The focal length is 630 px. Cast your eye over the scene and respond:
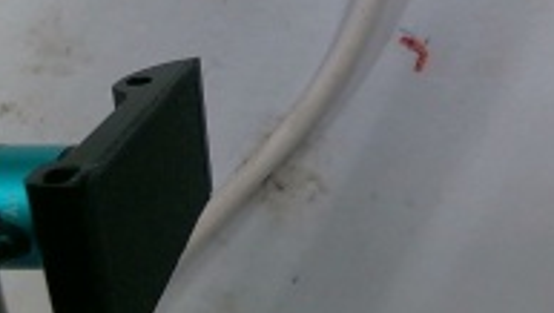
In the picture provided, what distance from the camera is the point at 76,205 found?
7.5 cm

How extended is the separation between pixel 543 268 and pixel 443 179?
0.134ft

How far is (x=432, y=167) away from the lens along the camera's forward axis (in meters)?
0.181

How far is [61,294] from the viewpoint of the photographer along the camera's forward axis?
0.260 ft

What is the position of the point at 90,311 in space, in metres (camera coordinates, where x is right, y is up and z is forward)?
(-0.021, -0.018, 0.080)

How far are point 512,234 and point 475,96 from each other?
4.3cm

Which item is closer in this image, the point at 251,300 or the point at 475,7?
the point at 475,7

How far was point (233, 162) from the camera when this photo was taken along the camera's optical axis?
188mm

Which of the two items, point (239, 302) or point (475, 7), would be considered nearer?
point (475, 7)

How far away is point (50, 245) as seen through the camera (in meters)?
0.077

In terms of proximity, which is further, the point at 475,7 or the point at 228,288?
the point at 228,288

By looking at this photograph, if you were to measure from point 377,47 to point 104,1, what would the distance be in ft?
0.263

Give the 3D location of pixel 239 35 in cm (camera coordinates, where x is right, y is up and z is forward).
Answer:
(-1.0, 3.5, 18.3)

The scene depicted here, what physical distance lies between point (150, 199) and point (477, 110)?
116 mm

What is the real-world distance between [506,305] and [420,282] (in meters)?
0.027

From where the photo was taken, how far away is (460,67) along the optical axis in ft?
0.576

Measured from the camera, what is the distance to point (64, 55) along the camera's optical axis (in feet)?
0.625

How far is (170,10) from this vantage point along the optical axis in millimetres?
184

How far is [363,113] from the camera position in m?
0.181

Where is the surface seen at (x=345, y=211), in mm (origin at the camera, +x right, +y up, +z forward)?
(21, -16, 186)

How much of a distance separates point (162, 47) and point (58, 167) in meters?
0.114
